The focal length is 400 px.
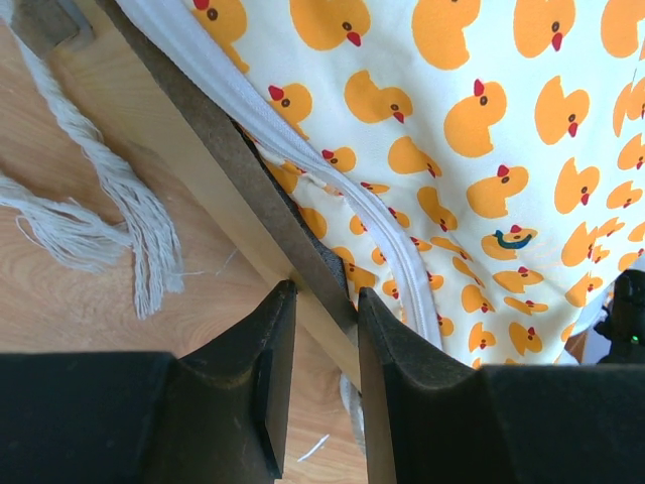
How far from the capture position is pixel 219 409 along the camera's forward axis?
0.163 ft

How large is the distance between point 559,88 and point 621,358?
0.426 m

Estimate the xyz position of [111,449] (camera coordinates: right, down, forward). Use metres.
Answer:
(-0.017, 0.016, 0.030)

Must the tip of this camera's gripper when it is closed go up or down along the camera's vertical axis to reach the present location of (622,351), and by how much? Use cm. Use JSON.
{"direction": "down", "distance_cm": 9.7}

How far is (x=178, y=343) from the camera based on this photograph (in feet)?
0.736

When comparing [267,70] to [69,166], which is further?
[69,166]

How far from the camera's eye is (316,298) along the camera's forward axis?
5.77 inches

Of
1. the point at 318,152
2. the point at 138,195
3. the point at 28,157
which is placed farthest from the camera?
the point at 138,195

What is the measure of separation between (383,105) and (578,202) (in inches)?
3.13

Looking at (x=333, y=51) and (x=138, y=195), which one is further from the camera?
(x=138, y=195)

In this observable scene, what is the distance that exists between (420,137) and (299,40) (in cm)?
4.6

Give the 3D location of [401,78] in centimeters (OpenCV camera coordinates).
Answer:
(2.1, -4.7, 11.1)

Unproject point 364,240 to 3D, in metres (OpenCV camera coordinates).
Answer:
(0.013, -0.002, 0.149)

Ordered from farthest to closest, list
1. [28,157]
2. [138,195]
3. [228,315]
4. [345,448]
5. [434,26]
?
[345,448] > [228,315] > [138,195] > [28,157] > [434,26]

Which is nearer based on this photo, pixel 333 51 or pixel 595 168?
pixel 333 51

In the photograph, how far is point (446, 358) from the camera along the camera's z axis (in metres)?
0.082

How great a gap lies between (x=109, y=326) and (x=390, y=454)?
0.178 m

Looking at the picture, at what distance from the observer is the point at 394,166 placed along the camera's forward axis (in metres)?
0.132

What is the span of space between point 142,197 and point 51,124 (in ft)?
0.151

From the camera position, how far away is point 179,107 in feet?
0.365

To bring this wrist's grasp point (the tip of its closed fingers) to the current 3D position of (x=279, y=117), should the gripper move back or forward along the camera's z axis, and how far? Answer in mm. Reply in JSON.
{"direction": "back", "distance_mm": 30}

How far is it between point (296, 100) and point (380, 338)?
0.238 feet

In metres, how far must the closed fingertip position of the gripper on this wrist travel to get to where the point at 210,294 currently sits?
0.105

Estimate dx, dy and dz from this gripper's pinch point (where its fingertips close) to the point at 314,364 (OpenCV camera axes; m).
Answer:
(-0.010, 0.073, 0.153)

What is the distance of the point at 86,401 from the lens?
0.032 m

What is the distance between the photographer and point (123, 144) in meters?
0.180

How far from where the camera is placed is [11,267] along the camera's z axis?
0.541ft
